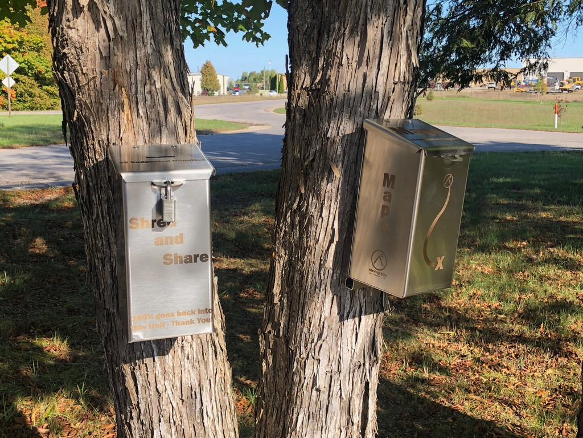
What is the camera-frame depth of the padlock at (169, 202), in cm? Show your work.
Edges: (168, 181), (168, 223)
Physical size parallel to the image plane: about 11.6 cm
Size in pixels = 223 - 181 = 42 px
Focal length: about 540 px
Depth = focal length * physical size / size in pixels = 540 * 11.6 / 42 = 149.1 cm
